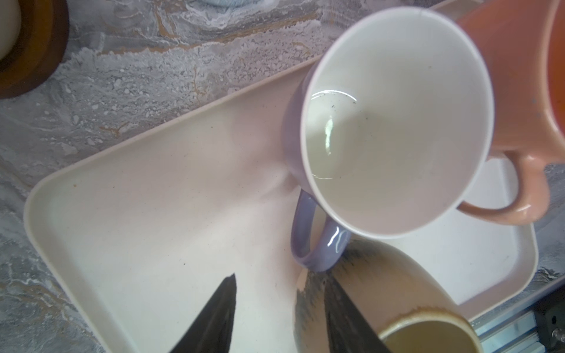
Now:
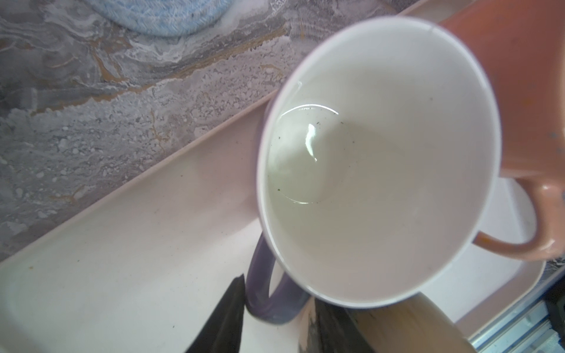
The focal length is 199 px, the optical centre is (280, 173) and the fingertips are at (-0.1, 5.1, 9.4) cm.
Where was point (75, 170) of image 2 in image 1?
[124, 107]
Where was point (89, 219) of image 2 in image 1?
[129, 151]
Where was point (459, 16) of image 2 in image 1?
[469, 15]
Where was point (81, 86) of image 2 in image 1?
[141, 36]
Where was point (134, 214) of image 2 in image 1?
[167, 154]
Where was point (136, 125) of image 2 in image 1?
[180, 77]
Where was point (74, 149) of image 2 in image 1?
[126, 89]
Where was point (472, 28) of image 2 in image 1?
[478, 22]
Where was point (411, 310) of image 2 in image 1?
[403, 262]
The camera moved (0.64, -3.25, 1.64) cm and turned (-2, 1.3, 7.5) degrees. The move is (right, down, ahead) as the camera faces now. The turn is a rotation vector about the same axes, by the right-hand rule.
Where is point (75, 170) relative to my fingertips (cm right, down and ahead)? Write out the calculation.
Match in image 1: (124, 107)
Lens distortion: small, but non-square pixels can throw off triangulation
Depth by eye ≈ 12.5 cm
Right of the camera = (x − centre x) × depth ÷ focal length = (75 − 280) × 12.5 ÷ 199 = -12.9 cm
Down from the camera = (y − centre y) × depth ÷ focal length = (170 − 173) × 12.5 ÷ 199 = -0.2 cm
From the fingertips = (right, down, depth) − fingertips = (-12.9, -0.2, 12.5) − (-0.1, 5.1, 9.4) = (-12.8, -5.3, 3.1) cm
Between the fingers? no
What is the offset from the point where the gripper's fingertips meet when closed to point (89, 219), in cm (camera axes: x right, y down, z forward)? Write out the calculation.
Match in image 1: (129, 151)
Lens distortion: small, but non-square pixels can throw off triangulation
Depth by eye ≈ 12.6 cm
Right of the camera = (x − centre x) × depth ÷ focal length = (89 − 280) × 12.6 ÷ 199 = -12.1 cm
Down from the camera = (y − centre y) × depth ÷ focal length = (219 − 173) × 12.6 ÷ 199 = 2.9 cm
From the fingertips = (right, down, depth) − fingertips = (-12.1, 2.9, 12.6) − (-0.1, 5.1, 9.4) = (-12.0, -2.2, 3.2) cm
Between the fingers? no
